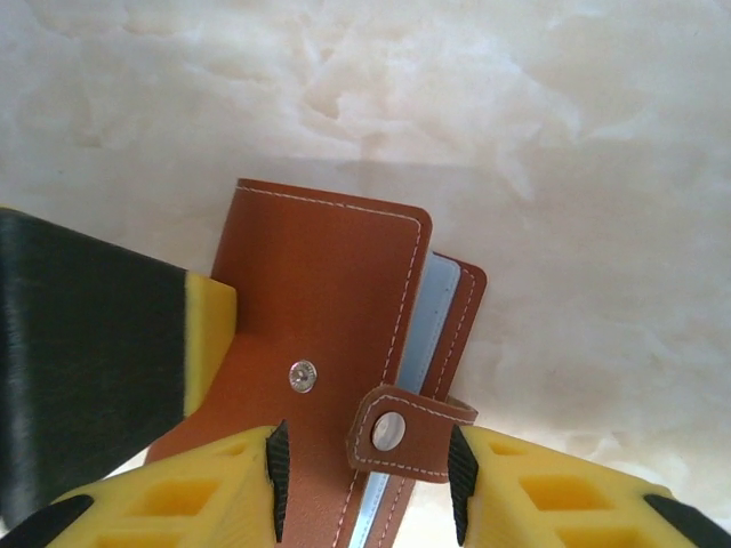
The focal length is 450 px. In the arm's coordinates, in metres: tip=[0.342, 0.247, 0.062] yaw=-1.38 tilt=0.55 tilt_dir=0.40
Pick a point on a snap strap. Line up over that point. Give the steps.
Snap strap: at (400, 434)
Going straight down, the gripper lands at: (378, 425)
Gap right in the picture ≈ 0.005 m
Gap up in the picture ≈ -0.004 m
Picture right, in the arm's axes = (cos(yaw), sin(yaw)) = (cos(-1.38), sin(-1.38)) = (0.190, -0.982)
Picture up, in the arm's axes = (-sin(yaw), cos(yaw)) = (0.982, 0.190)
Move = gap right × picture right + gap up × picture up = 0.005 × (0.190, -0.982) + (-0.004) × (0.982, 0.190) = (-0.003, -0.006) m
Target = tip + move = (0.342, 0.247) + (-0.003, -0.006) = (0.339, 0.241) m
Length of the move = √((-0.003)² + (-0.006)²) = 0.007 m
Already lined up (within 0.02 m)? 0.007 < 0.02, so yes
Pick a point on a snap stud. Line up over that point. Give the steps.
Snap stud: at (303, 372)
Going straight down, the gripper lands at: (378, 425)
Gap right in the picture ≈ -0.021 m
Gap up in the picture ≈ 0.011 m
Picture right, in the arm's axes = (cos(yaw), sin(yaw)) = (cos(-1.38), sin(-1.38)) = (0.190, -0.982)
Picture up, in the arm's axes = (-sin(yaw), cos(yaw)) = (0.982, 0.190)
Move = gap right × picture right + gap up × picture up = -0.021 × (0.190, -0.982) + 0.011 × (0.982, 0.190) = (0.007, 0.023) m
Target = tip + move = (0.342, 0.247) + (0.007, 0.023) = (0.349, 0.270) m
Length of the move = √(0.007² + 0.023²) = 0.024 m
Already lined up (within 0.02 m)? 0.024 ≥ 0.02, so no
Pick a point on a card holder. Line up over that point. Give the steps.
Card holder: at (321, 287)
Going straight down, the gripper lands at: (378, 425)
Gap right in the picture ≈ -0.016 m
Gap up in the picture ≈ 0.036 m
Picture right, in the arm's axes = (cos(yaw), sin(yaw)) = (cos(-1.38), sin(-1.38)) = (0.190, -0.982)
Picture up, in the arm's axes = (-sin(yaw), cos(yaw)) = (0.982, 0.190)
Move = gap right × picture right + gap up × picture up = -0.016 × (0.190, -0.982) + 0.036 × (0.982, 0.190) = (0.032, 0.023) m
Target = tip + move = (0.342, 0.247) + (0.032, 0.023) = (0.374, 0.270) m
Length of the move = √(0.032² + 0.023²) = 0.039 m
Already lined up (within 0.02 m)? 0.039 ≥ 0.02, so no
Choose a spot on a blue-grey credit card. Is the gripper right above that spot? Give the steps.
Blue-grey credit card: at (425, 331)
Going straight down, the gripper lands at: (378, 425)
Gap right in the picture ≈ 0.013 m
Gap up in the picture ≈ 0.023 m
Picture right, in the arm's axes = (cos(yaw), sin(yaw)) = (cos(-1.38), sin(-1.38)) = (0.190, -0.982)
Picture up, in the arm's axes = (-sin(yaw), cos(yaw)) = (0.982, 0.190)
Move = gap right × picture right + gap up × picture up = 0.013 × (0.190, -0.982) + 0.023 × (0.982, 0.190) = (0.025, -0.008) m
Target = tip + move = (0.342, 0.247) + (0.025, -0.008) = (0.367, 0.239) m
Length of the move = √(0.025² + (-0.008)²) = 0.026 m
Lined up (within 0.02 m)? 0.026 ≥ 0.02, so no
